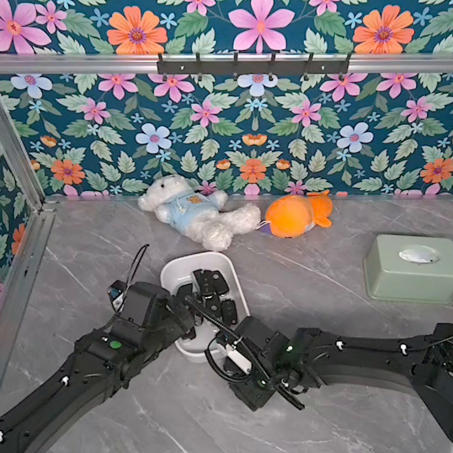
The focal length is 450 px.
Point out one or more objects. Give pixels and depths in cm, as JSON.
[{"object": "black flip key", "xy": [209, 283], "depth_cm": 101.4}, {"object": "green tissue box", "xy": [426, 269], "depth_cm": 97.1}, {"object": "orange plush fish", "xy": [288, 216], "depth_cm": 109.1}, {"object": "white plush bear", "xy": [204, 219], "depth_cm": 105.3}]
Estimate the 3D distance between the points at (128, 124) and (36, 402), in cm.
74.3
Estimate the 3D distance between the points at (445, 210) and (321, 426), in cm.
68.8
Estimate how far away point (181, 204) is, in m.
1.078
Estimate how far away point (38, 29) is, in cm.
90.2
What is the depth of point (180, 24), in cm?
89.9
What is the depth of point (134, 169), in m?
1.192
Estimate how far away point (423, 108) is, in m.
1.056
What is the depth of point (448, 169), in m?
1.191
